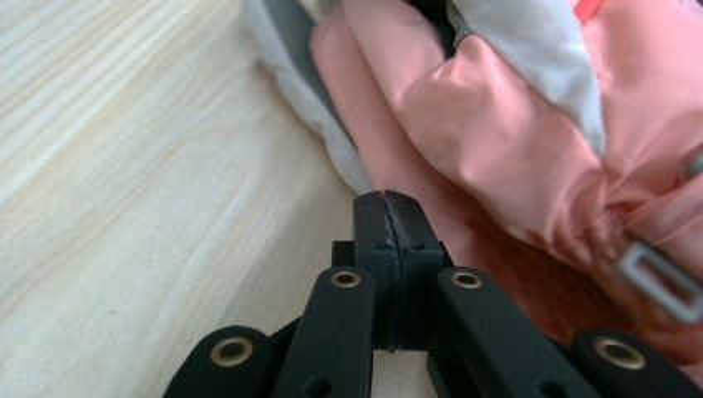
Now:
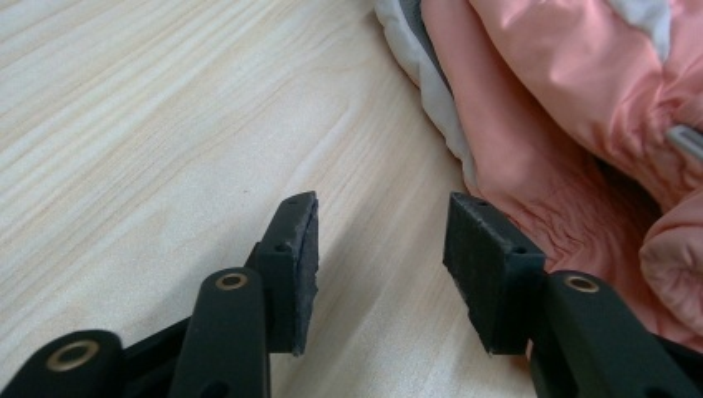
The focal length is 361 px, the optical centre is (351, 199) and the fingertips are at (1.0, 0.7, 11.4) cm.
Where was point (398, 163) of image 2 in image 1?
[311, 240]
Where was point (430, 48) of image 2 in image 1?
[328, 101]
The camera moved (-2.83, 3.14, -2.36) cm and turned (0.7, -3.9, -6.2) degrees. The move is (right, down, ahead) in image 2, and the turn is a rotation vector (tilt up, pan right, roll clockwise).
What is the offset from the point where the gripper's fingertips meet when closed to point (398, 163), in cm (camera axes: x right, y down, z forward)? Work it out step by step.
Match in image 1: (311, 240)
Lens distortion: small
With the camera's turn undone = (311, 240) rotated by (-0.7, 3.9, 6.2) degrees = (331, 241)
Parallax in y = 241 - 163 = 78 px
Pixels from centre = 241 - 199 = 42 px
Depth = (focal length · move down - pixels from centre · move ahead) / parallax = (361 · 3.14 - 42 · (-2.36)) / 78 = (1133.54 - (-99.12)) / 78 = 1232.66 / 78 = 15.8 cm
Right of the camera = (x - centre x) · depth / focal length = (398 - 351) · 15.8 / 361 = 2.1 cm
Down from the camera = (y - centre y) · depth / focal length = (163 - 199) · 15.8 / 361 = -1.6 cm
From the fingertips = (right, down, depth) - fingertips = (2.1, -1.6, 15.8) - (1.0, 0.7, 11.4) = (1.1, -2.3, 4.4) cm
Between the fingers? no
